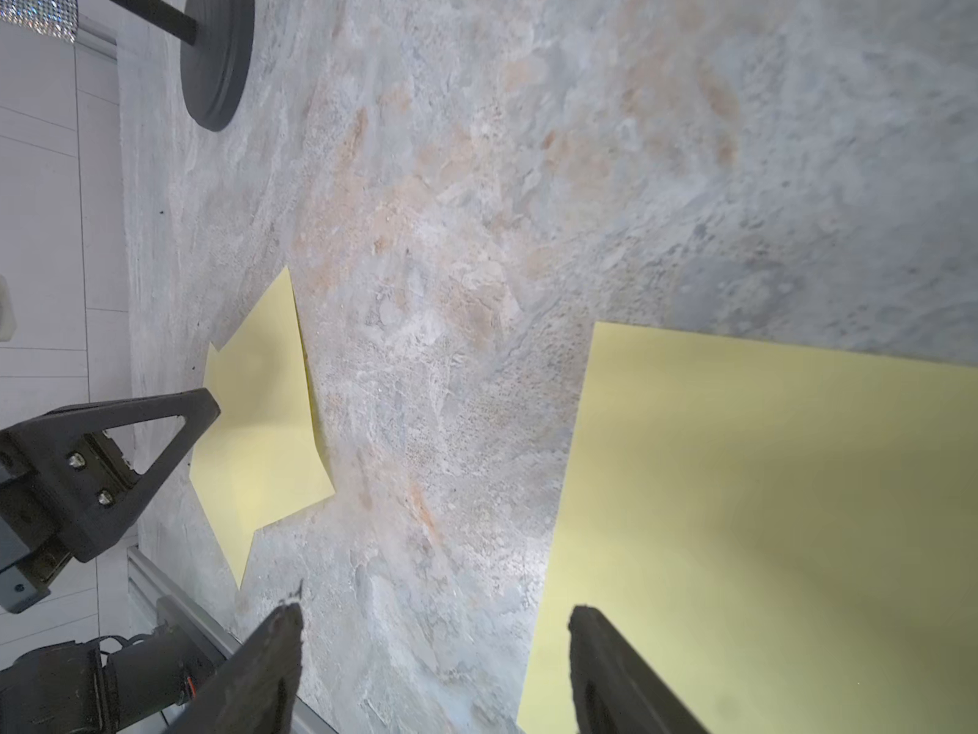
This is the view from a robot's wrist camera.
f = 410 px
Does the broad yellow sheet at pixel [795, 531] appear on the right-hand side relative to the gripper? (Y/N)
Y
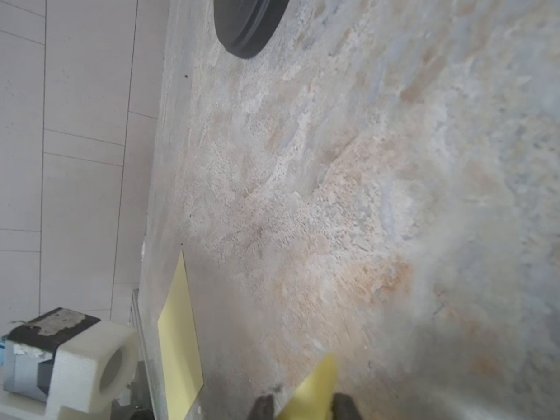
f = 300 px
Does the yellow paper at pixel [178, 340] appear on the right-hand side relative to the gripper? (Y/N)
N
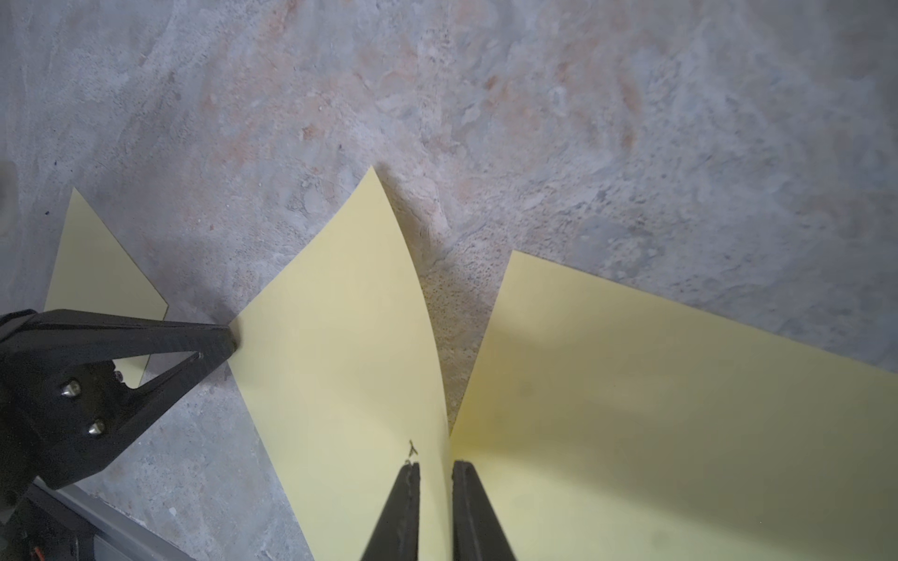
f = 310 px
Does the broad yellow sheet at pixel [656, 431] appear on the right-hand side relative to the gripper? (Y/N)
Y
